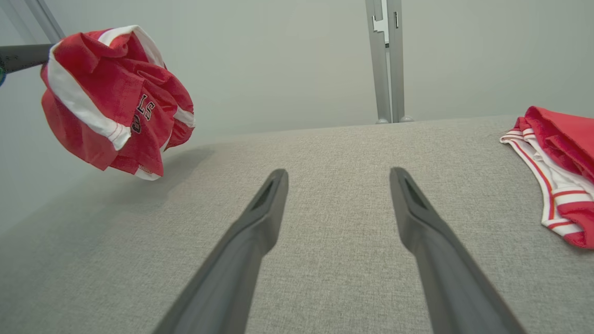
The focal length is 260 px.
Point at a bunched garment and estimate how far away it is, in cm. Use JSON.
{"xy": [117, 99], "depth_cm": 28.7}
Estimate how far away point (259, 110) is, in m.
0.789
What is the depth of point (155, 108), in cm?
33.7
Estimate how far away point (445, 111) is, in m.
0.673
